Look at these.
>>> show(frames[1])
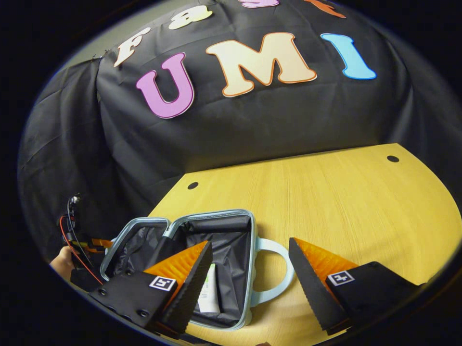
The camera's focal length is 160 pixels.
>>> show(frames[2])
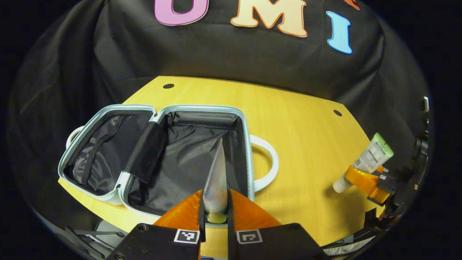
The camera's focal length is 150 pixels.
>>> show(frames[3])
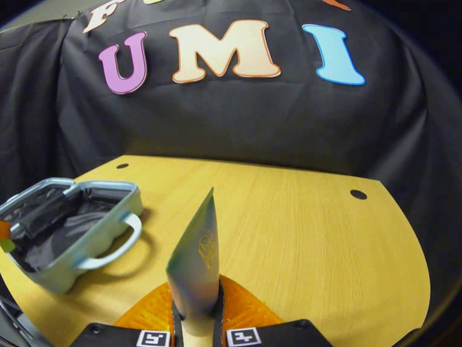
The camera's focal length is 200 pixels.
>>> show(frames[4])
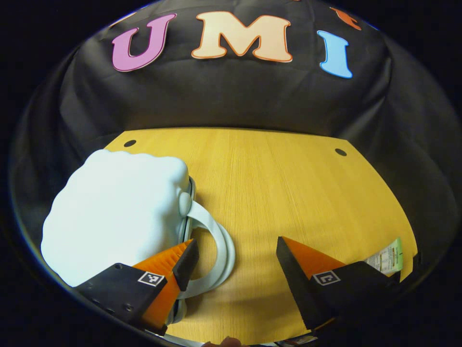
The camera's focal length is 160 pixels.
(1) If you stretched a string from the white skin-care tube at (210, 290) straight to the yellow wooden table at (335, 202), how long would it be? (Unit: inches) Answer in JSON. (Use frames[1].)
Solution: {"result_in": 15.8}
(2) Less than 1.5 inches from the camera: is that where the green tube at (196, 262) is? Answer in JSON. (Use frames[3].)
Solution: {"result": false}
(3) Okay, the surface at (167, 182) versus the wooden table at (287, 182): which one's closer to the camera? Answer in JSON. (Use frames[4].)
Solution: {"result": "surface at (167, 182)"}
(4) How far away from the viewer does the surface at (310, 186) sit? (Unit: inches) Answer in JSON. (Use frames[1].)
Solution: {"result_in": 17.2}
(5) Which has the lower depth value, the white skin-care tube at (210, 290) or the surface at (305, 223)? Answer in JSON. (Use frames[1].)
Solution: {"result": "white skin-care tube at (210, 290)"}
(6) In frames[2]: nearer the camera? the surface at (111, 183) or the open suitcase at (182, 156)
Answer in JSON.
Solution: {"result": "surface at (111, 183)"}
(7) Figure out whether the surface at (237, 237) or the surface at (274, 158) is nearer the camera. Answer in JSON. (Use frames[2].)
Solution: {"result": "surface at (237, 237)"}
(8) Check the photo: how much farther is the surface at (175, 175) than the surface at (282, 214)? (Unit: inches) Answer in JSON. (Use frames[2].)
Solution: {"result_in": 1.8}
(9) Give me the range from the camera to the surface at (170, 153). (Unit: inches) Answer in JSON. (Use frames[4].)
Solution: {"result_in": 18.1}
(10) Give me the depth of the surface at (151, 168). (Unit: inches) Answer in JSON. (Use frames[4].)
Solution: {"result_in": 7.4}
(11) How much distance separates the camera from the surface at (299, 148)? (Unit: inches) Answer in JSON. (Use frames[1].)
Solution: {"result_in": 22.7}
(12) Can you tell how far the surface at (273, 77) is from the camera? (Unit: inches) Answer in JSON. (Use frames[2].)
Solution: {"result_in": 24.4}
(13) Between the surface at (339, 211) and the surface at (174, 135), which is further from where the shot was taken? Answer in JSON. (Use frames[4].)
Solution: {"result": "surface at (174, 135)"}
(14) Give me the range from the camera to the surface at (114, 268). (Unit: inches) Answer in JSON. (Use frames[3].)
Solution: {"result_in": 9.9}
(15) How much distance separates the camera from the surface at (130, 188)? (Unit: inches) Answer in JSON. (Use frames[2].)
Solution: {"result_in": 7.5}
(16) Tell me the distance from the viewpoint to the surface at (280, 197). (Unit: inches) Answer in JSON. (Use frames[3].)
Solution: {"result_in": 19.5}
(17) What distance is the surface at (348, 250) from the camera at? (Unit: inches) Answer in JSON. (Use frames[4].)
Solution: {"result_in": 8.7}
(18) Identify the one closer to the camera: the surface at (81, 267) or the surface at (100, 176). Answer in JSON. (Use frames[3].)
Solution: {"result": "surface at (81, 267)"}
